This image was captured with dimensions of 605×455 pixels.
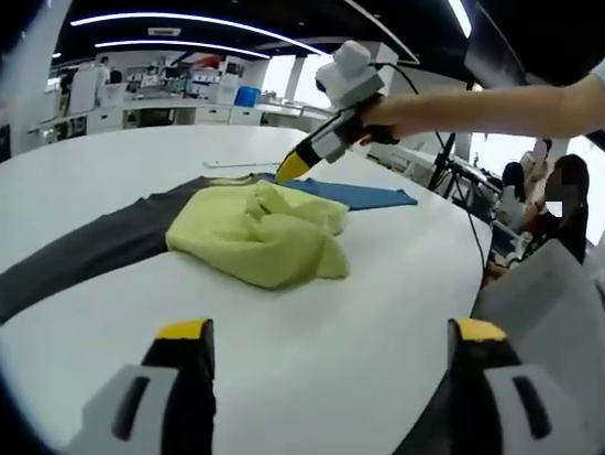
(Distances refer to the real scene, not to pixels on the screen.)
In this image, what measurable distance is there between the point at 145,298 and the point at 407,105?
353mm

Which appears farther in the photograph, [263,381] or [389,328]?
[389,328]

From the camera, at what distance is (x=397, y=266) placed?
0.333 metres

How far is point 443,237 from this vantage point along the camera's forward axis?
462mm

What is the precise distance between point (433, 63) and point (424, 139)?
1914 mm

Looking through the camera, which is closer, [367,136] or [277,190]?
[367,136]

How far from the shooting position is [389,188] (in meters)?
0.682

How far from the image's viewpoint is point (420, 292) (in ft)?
0.938

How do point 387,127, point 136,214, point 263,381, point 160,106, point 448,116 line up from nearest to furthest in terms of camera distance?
point 263,381 < point 448,116 < point 387,127 < point 136,214 < point 160,106

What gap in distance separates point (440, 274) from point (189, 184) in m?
0.479

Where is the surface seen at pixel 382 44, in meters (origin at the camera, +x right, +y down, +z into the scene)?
(1.496, -3.714, 3.401)

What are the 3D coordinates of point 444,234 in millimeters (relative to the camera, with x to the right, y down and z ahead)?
(341, 17, 482)

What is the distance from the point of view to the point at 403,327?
228 mm

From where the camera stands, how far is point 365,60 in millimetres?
209

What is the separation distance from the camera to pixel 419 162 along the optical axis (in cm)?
213.6

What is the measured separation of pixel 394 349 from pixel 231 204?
317 millimetres

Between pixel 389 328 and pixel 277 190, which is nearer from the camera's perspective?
pixel 389 328

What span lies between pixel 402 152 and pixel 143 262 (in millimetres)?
2618

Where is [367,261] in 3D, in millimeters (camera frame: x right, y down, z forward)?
(95, 50, 328)

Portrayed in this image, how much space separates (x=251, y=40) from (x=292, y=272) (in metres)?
7.438

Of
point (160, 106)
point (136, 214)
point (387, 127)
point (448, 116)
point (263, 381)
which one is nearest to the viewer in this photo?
point (263, 381)

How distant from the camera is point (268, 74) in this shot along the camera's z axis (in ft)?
19.694

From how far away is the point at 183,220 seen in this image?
30.1 centimetres
